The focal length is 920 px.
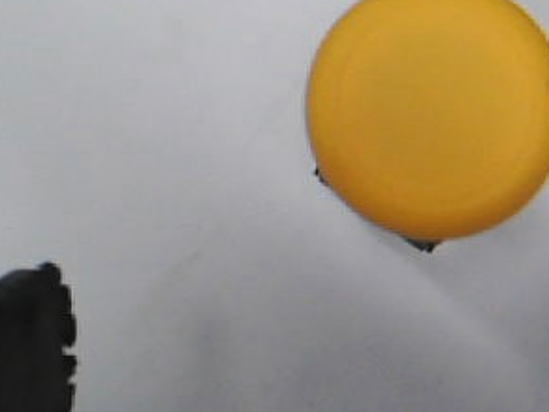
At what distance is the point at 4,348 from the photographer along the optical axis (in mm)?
93

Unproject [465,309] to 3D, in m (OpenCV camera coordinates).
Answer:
(0.041, 0.023, 0.200)

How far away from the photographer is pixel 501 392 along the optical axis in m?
0.198

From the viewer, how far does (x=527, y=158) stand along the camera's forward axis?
127mm

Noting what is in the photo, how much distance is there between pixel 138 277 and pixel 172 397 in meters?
0.026

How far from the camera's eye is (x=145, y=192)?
0.209 metres

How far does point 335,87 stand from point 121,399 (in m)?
0.104

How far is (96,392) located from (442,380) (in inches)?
2.90

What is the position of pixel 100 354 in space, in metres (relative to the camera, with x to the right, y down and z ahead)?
(-0.036, 0.031, 0.209)

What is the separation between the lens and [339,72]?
13.1 centimetres

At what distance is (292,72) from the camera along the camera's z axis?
0.207 metres

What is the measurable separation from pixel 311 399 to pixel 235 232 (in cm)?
3.9

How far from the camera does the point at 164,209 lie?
209mm

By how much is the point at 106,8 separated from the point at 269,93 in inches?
1.65

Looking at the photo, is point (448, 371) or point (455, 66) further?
point (448, 371)

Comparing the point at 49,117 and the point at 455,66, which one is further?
the point at 49,117

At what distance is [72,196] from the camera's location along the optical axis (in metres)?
0.211

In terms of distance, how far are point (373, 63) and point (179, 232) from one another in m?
0.089

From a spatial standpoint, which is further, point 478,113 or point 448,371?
point 448,371

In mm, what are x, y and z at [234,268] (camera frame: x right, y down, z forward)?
(-9, 13, 206)

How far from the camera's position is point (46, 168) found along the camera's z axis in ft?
0.696
